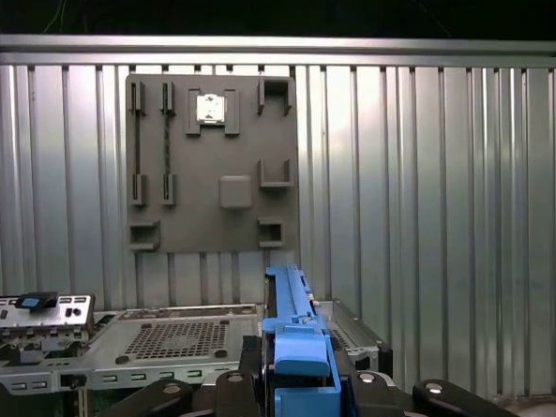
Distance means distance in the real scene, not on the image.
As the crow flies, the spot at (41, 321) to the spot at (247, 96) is 32.3 cm.
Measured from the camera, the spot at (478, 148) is 50.3 cm away.
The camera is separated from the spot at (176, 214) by 45.2 cm.
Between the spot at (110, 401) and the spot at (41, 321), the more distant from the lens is the spot at (110, 401).
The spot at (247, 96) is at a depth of 45.8 cm.
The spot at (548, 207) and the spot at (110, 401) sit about 62.7 cm from each other.
